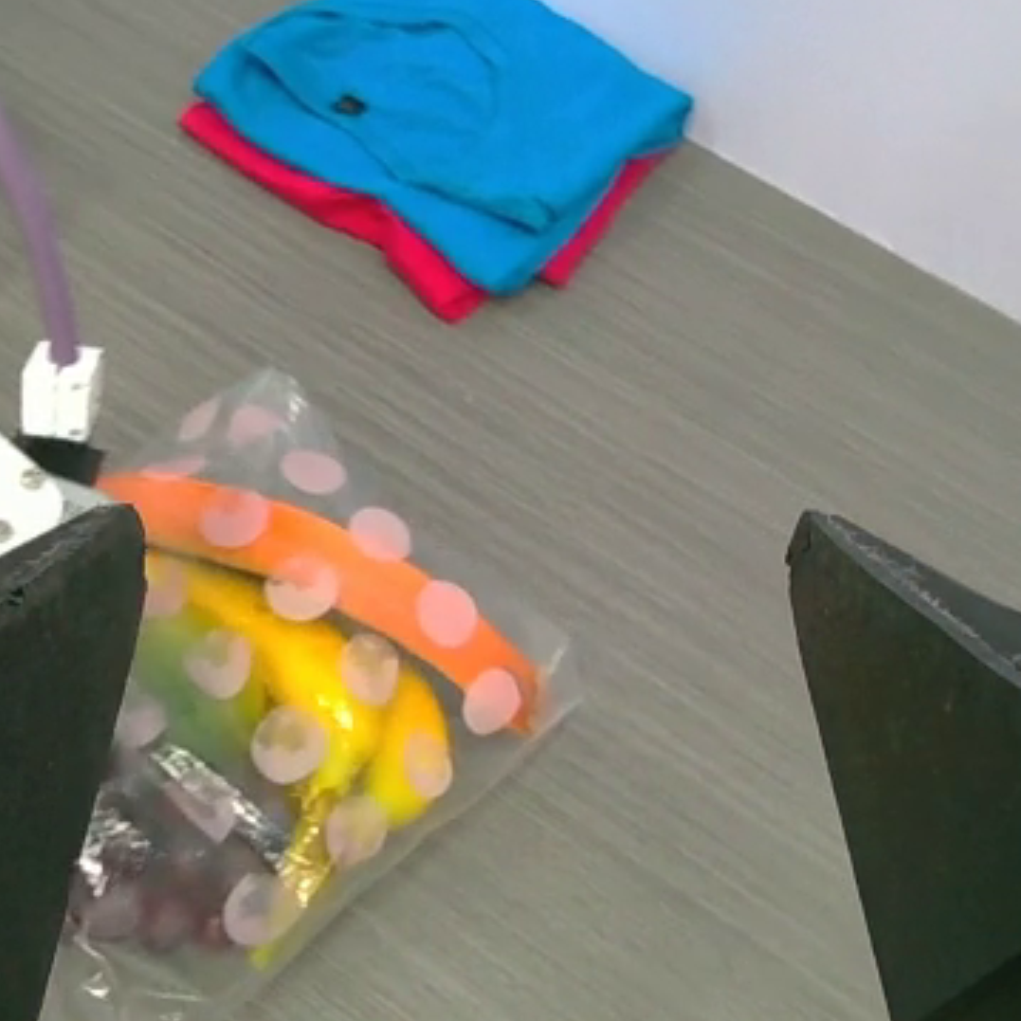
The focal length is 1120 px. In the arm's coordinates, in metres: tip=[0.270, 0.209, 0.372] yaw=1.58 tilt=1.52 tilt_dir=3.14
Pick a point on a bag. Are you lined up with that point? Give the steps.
Bag: pixel (464, 612)
Spot straight below the gripper: (356, 994)
Gap right in the image ≈ 0.029 m
Gap up in the image ≈ 0.115 m
Image right, in the arm's axes = (cos(yaw), sin(yaw)) = (cos(1.58), sin(1.58)) = (-0.009, 1.000)
Image up, in the arm's axes = (-sin(yaw), cos(yaw)) = (-1.000, -0.009)
Move = gap right × image right + gap up × image up = 0.029 × (-0.009, 1.000) + 0.115 × (-1.000, -0.009) = (-0.115, 0.028) m
New position = tip + move = (0.270, 0.209) + (-0.115, 0.028) = (0.155, 0.237) m
Distance to move = √((-0.115)² + 0.028²) = 0.118 m
Lined up (within 0.02 m)? 0.118 ≥ 0.02, so no
